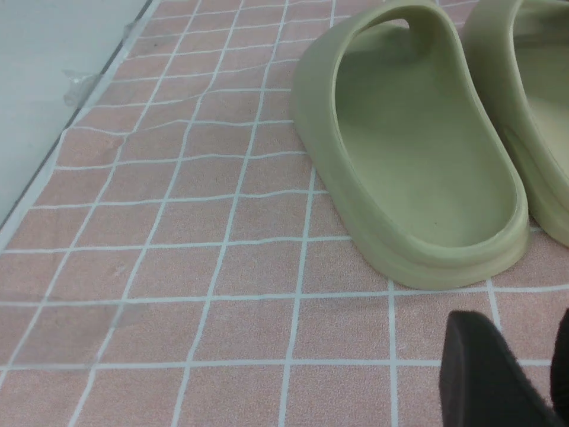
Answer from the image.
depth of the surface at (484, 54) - 32.4cm.
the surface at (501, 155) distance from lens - 30.7cm.
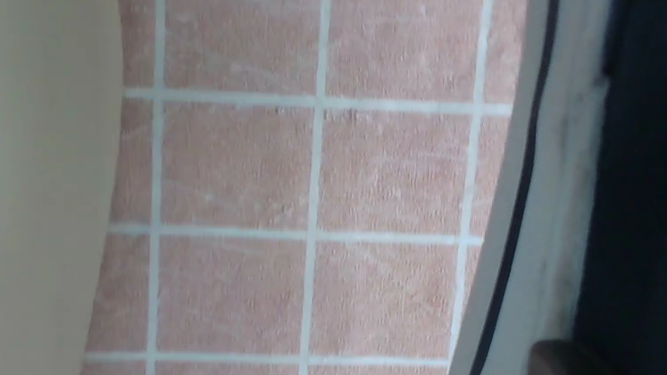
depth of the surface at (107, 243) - 24.8cm.
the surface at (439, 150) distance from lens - 26.0cm.
